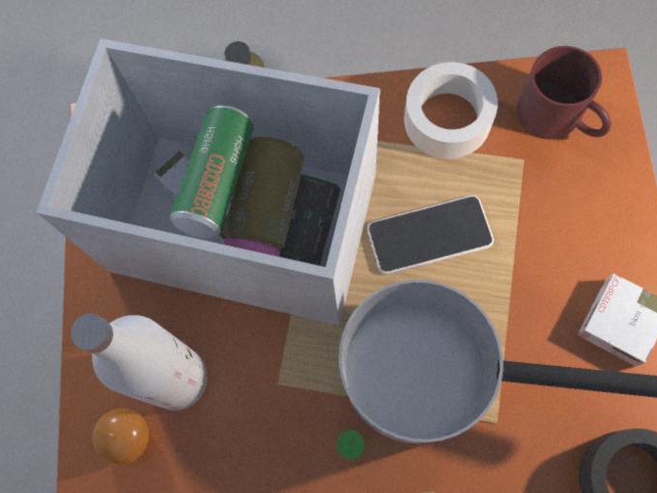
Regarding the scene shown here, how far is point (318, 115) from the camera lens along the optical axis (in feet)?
2.625

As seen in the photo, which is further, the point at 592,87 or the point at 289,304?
the point at 592,87

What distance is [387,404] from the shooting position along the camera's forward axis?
33.58 inches

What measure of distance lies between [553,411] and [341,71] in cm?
108.6

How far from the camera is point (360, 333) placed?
87.9 cm

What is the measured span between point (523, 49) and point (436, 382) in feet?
3.641

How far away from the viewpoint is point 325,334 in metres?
0.884

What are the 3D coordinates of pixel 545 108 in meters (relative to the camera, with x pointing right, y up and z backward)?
(0.255, 0.163, -0.884)

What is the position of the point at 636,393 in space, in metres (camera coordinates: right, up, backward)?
(0.302, -0.144, -0.741)

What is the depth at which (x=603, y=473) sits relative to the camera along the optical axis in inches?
30.82

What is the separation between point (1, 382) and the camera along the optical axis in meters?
1.543

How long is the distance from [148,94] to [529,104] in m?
0.457

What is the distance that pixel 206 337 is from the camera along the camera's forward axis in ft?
2.922

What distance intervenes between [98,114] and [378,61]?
3.492 feet

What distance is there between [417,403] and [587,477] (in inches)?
7.52

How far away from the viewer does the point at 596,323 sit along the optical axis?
0.848m

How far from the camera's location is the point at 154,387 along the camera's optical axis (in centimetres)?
70.3

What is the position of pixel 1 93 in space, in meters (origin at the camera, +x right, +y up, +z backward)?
(-0.798, 0.374, -1.754)

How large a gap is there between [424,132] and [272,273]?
1.001 feet
